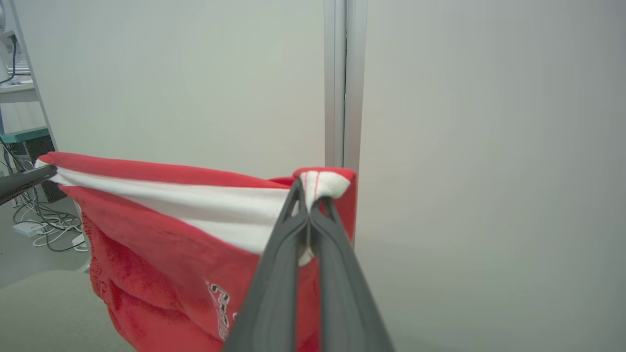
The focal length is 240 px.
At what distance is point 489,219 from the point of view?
424 mm

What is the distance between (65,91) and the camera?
26.47 inches

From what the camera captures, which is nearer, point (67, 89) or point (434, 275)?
point (434, 275)

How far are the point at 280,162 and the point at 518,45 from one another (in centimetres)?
44.3

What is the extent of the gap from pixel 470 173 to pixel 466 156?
32 millimetres

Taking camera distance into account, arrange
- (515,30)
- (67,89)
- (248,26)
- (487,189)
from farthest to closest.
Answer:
(67,89), (248,26), (487,189), (515,30)

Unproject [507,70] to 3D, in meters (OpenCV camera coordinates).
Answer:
(0.293, -0.152, 0.348)

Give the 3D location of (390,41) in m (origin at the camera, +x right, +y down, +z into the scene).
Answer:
(0.129, -0.214, 0.388)

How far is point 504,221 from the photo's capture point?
41.6 centimetres

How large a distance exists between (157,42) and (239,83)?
0.23 m

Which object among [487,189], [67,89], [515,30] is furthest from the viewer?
[67,89]

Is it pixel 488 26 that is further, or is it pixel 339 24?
pixel 339 24

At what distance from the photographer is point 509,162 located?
385mm

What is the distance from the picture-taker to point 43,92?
0.70 meters

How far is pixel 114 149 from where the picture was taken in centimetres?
68.1

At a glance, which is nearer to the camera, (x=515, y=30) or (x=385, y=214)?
(x=515, y=30)

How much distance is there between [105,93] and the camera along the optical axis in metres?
0.62

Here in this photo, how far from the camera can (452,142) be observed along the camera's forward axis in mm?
404

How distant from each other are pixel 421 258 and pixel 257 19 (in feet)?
1.87

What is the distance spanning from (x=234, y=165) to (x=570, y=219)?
64.9 cm

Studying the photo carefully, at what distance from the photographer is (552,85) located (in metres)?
0.34

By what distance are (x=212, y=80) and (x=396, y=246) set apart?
0.53 m

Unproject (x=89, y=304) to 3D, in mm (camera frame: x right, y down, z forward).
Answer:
(-400, 239, 410)
